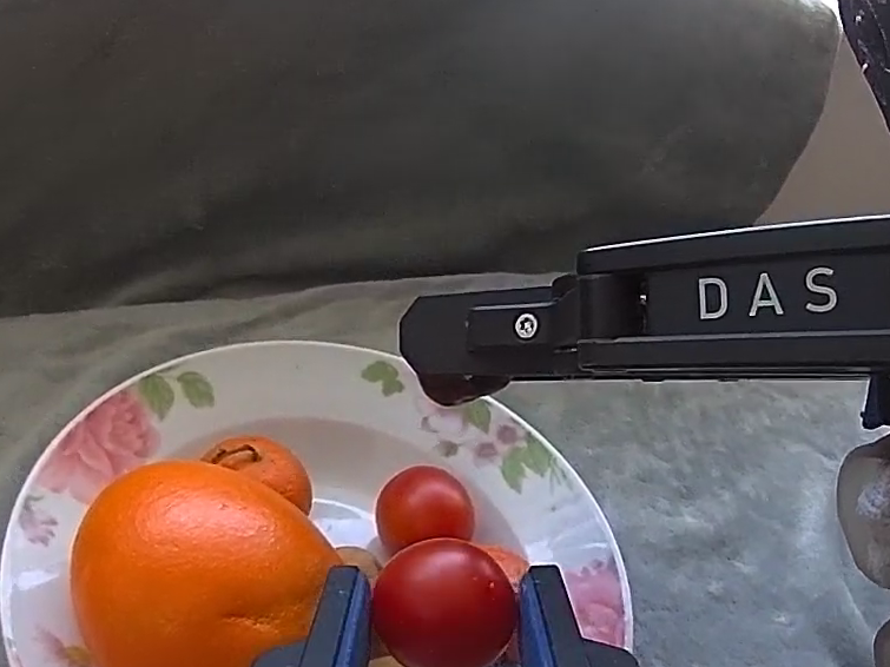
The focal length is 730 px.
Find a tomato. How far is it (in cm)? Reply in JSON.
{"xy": [442, 593], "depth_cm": 11.4}
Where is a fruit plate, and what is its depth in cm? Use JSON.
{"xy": [350, 411], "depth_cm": 24.9}
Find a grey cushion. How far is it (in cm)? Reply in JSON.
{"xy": [48, 77], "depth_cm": 22.8}
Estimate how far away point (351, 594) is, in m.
0.116
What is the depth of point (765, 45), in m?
0.352
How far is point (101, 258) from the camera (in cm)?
29.5
